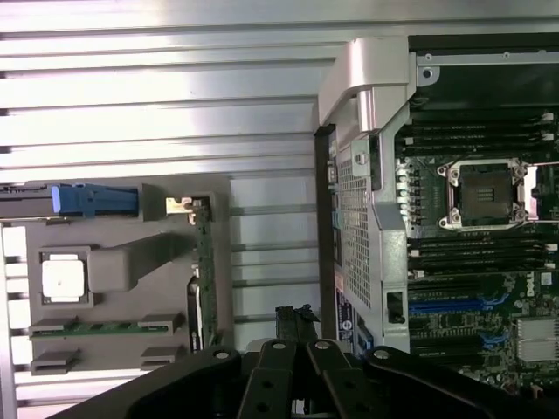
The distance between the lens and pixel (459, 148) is 0.36 m.
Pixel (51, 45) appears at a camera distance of 0.37 m.
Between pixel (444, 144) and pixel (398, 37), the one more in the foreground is pixel (398, 37).
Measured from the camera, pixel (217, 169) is 0.38 m away.
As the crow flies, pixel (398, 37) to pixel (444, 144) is 0.19 m.
